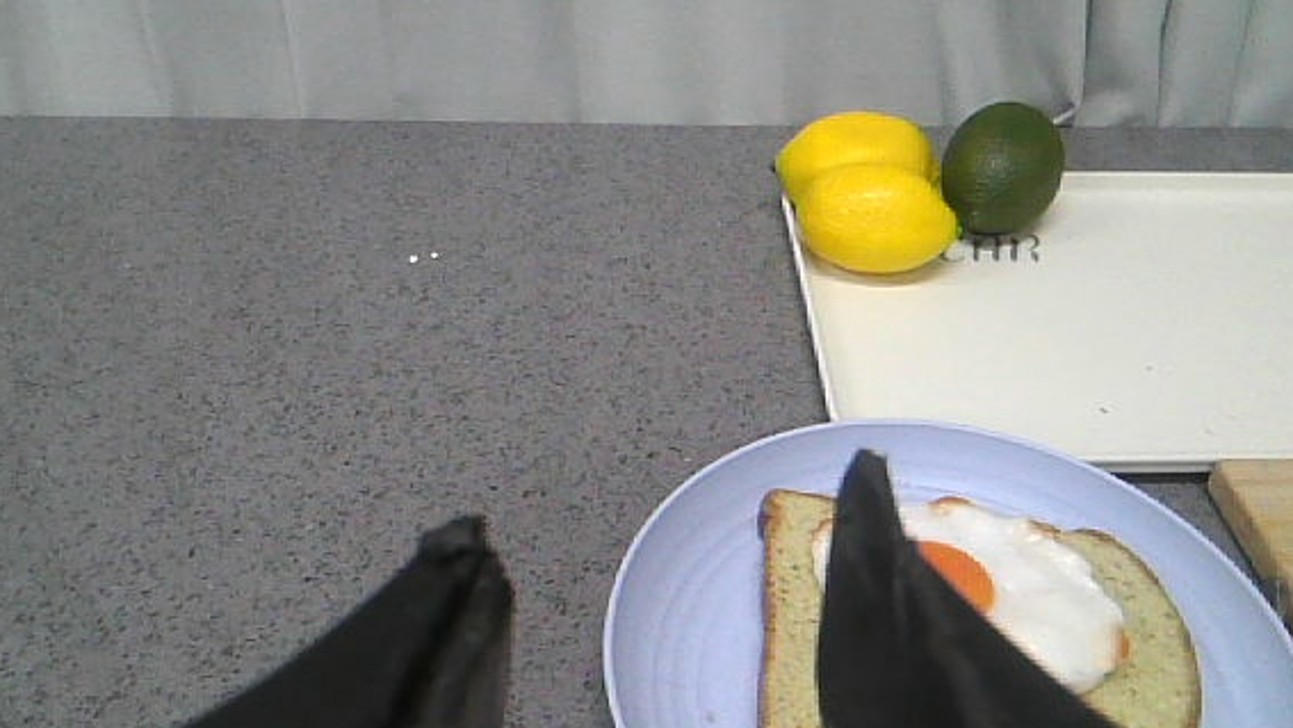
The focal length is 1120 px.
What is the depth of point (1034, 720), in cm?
8.0
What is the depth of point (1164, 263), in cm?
61.9
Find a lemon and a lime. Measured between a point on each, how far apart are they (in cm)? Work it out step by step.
Lemon: pixel (879, 220), depth ≈ 57.1 cm
Lime: pixel (1006, 151), depth ≈ 60.6 cm
Gap across the image ≈ 8.5 cm
Depth gap = 60.6 - 57.1 = 3.5 cm
Distance = √(gap across the image² + depth gap²) = √(8.5² + 3.5²) = 9.2 cm
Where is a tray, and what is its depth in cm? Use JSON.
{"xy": [1177, 322], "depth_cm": 57.2}
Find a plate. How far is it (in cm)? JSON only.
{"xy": [680, 631], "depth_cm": 38.7}
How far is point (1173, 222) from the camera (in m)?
0.658
